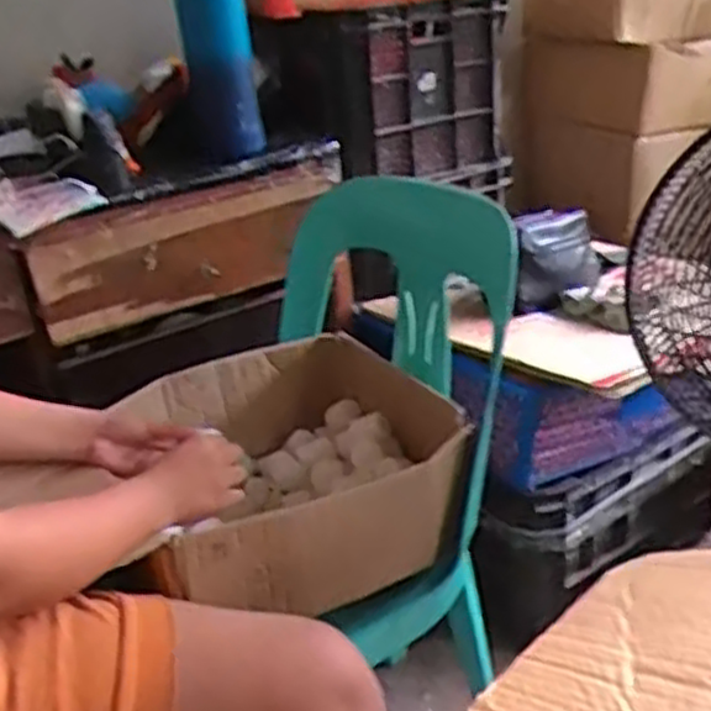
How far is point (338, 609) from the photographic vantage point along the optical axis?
0.926 meters

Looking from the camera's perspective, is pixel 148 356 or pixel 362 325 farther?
pixel 362 325

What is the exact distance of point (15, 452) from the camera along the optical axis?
1080 millimetres

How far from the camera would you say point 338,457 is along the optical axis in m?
1.156

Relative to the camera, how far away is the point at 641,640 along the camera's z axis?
0.518 m

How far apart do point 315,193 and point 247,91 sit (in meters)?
0.177

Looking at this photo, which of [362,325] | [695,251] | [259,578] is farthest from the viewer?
[362,325]

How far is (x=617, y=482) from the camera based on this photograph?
54.69 inches

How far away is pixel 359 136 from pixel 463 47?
0.865 feet

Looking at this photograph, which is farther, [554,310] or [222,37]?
[554,310]

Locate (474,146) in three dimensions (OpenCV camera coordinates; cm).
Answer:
(20.4, -35.9, 152.2)

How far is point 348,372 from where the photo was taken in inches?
48.09

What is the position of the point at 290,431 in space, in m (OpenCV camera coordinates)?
(-0.088, 0.103, 1.226)

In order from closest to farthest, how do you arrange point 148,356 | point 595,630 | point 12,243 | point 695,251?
point 595,630, point 695,251, point 12,243, point 148,356

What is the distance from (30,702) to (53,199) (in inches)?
24.53

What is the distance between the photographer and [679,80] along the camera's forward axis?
198.8 cm

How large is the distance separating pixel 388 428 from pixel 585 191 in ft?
4.071

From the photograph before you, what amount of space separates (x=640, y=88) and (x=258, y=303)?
44.75 inches

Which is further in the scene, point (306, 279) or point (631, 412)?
point (631, 412)

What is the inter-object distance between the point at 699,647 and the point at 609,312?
86.8 cm

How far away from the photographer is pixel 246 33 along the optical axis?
1.215 metres

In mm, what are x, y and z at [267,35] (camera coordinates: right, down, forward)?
(-124, -452, 1258)

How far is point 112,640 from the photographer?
73.8 centimetres
